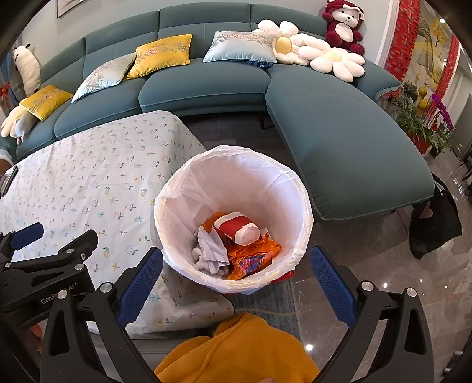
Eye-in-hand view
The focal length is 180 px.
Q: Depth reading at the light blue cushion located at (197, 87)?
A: 79.4 cm
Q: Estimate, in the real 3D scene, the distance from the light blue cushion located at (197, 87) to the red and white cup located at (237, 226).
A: 76.9 cm
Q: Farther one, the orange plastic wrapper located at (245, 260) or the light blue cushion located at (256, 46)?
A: the light blue cushion
